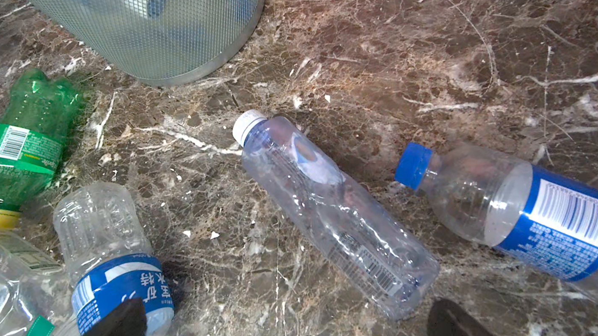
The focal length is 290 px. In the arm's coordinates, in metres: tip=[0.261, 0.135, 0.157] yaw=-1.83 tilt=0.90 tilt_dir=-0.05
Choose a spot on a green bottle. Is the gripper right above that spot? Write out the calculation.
Green bottle: at (22, 150)
Going straight down, the gripper lands at: (328, 297)
Gap right in the picture ≈ -0.295 m
Gap up in the picture ≈ 0.128 m
Picture right, in the arm's axes = (cos(yaw), sin(yaw)) = (cos(-1.83), sin(-1.83)) = (-0.256, -0.967)
Picture up, in the arm's axes = (-sin(yaw), cos(yaw)) = (0.967, -0.256)
Move = gap right * picture right + gap up * picture up = -0.295 * (-0.256, -0.967) + 0.128 * (0.967, -0.256) = (0.199, 0.252) m
New position = tip + move = (0.261, 0.135) + (0.199, 0.252) = (0.460, 0.387) m
Distance to move = sqrt(0.199^2 + 0.252^2) = 0.321 m
Lined up (within 0.02 m)? 0.321 >= 0.02, so no
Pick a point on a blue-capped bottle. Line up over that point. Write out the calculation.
Blue-capped bottle: at (532, 210)
Going straight down, the gripper lands at: (328, 297)
Gap right in the picture ≈ 0.125 m
Gap up in the picture ≈ 0.044 m
Picture right, in the arm's axes = (cos(yaw), sin(yaw)) = (cos(-1.83), sin(-1.83)) = (-0.256, -0.967)
Picture up, in the arm's axes = (-sin(yaw), cos(yaw)) = (0.967, -0.256)
Move = gap right * picture right + gap up * picture up = 0.125 * (-0.256, -0.967) + 0.044 * (0.967, -0.256) = (0.011, -0.132) m
New position = tip + move = (0.261, 0.135) + (0.011, -0.132) = (0.272, 0.003) m
Distance to move = sqrt(0.011^2 + (-0.132)^2) = 0.132 m
Already lined up (within 0.02 m)? 0.132 >= 0.02, so no
